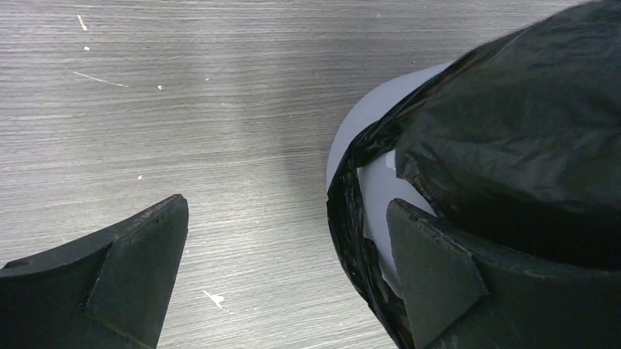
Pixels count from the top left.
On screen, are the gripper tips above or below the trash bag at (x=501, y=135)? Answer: Below
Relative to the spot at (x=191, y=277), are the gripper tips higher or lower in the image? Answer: Higher
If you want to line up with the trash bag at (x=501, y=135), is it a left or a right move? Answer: Right
